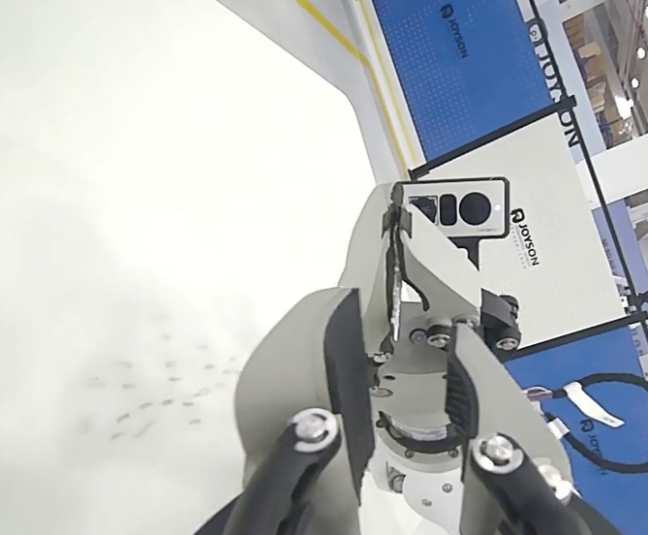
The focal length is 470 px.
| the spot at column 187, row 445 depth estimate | 29 centimetres. |
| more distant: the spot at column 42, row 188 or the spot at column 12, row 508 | The spot at column 42, row 188. |
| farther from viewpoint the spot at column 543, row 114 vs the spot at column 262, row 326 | The spot at column 543, row 114. |
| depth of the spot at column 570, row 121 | 270 centimetres. |
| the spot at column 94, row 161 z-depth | 32 centimetres. |
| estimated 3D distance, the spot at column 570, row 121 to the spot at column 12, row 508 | 313 centimetres. |
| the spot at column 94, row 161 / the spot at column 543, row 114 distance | 296 centimetres. |
